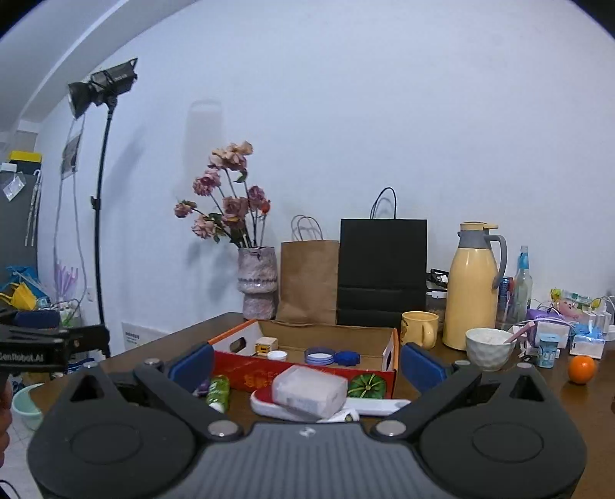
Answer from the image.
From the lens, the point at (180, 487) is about 0.04 m away.
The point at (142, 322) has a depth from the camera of 1.27 m.
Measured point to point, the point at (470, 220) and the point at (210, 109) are 1.11 m apart.
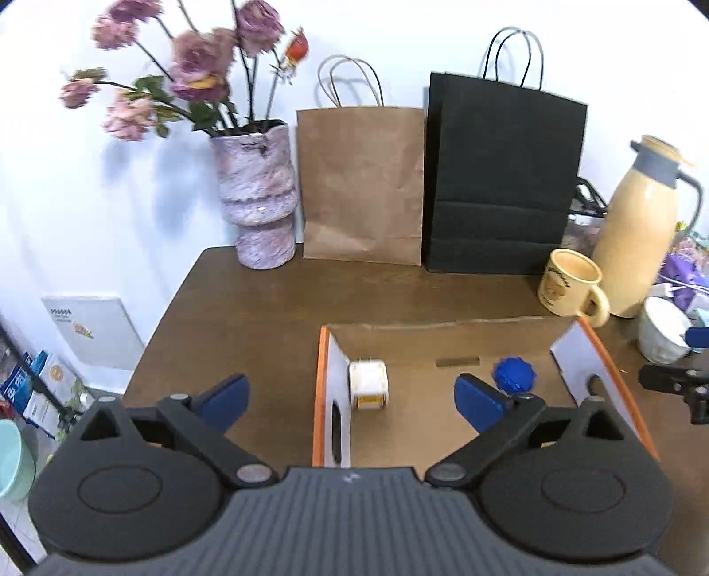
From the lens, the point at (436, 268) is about 0.55 m away.
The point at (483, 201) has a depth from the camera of 0.48 m.
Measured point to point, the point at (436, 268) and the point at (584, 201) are 0.31 m apart.
